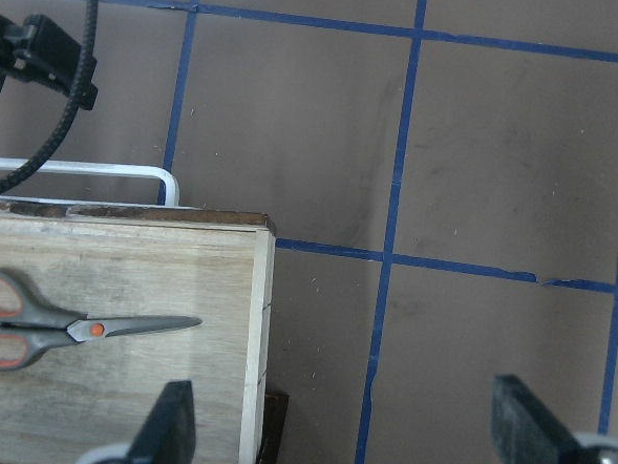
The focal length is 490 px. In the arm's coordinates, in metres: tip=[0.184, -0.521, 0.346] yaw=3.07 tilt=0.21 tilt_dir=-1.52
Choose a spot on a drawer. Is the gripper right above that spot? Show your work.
Drawer: pixel (175, 276)
Spot straight below the gripper: (326, 304)
Gap right in the image ~ -0.124 m
Gap up in the image ~ 0.034 m
Image right, in the arm's axes = (cos(yaw), sin(yaw)) = (cos(3.07), sin(3.07)) = (-0.997, 0.072)
Image up, in the arm's axes = (-sin(yaw), cos(yaw)) = (-0.072, -0.997)
Move = gap right * image right + gap up * image up = -0.124 * (-0.997, 0.072) + 0.034 * (-0.072, -0.997) = (0.121, -0.043) m
Goal = tip + move = (0.184, -0.521) + (0.121, -0.043) = (0.305, -0.564) m
Length of the move = sqrt(0.121**2 + (-0.043)**2) = 0.128 m
Lined up (within 0.02 m)? 0.128 >= 0.02, so no
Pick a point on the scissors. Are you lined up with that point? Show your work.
Scissors: pixel (60, 322)
Spot straight below the gripper: (326, 304)
Gap right in the image ~ -0.214 m
Gap up in the image ~ 0.000 m
Image right, in the arm's axes = (cos(yaw), sin(yaw)) = (cos(3.07), sin(3.07)) = (-0.997, 0.072)
Image up, in the arm's axes = (-sin(yaw), cos(yaw)) = (-0.072, -0.997)
Move = gap right * image right + gap up * image up = -0.214 * (-0.997, 0.072) + 0.000 * (-0.072, -0.997) = (0.213, -0.015) m
Goal = tip + move = (0.184, -0.521) + (0.213, -0.015) = (0.397, -0.536) m
Length of the move = sqrt(0.213**2 + (-0.015)**2) = 0.214 m
Lined up (within 0.02 m)? 0.214 >= 0.02, so no
